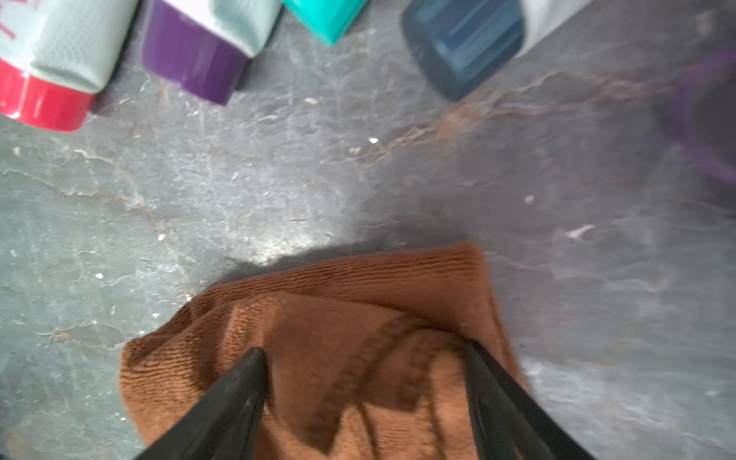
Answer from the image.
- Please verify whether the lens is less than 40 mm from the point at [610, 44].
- No
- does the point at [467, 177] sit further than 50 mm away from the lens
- Yes
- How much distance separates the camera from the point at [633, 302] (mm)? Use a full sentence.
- The distance between the camera and the point at [633, 302] comes out to 91 mm.
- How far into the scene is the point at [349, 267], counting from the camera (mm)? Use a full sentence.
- The depth at the point at [349, 267] is 103 mm.
